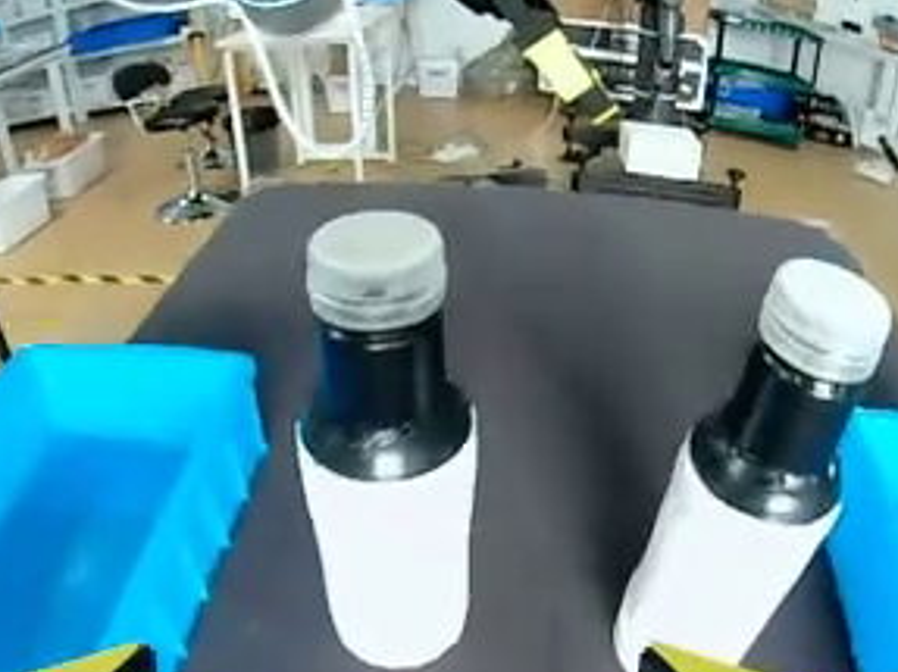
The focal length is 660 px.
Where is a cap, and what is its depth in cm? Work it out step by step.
Pixel: (377, 264)
Endpoints: (308, 270), (445, 270)
Apparent size = 445 - 308 = 137 px
Real size ≈ 3.7 cm
Depth = focal length × real size / apparent size = 660 × 3.7 / 137 = 17.8 cm
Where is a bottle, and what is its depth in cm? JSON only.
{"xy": [752, 498], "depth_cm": 19.2}
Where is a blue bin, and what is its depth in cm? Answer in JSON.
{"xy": [64, 529], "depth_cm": 33.6}
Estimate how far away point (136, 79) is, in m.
2.131
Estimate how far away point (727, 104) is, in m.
3.270
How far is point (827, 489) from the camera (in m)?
0.189
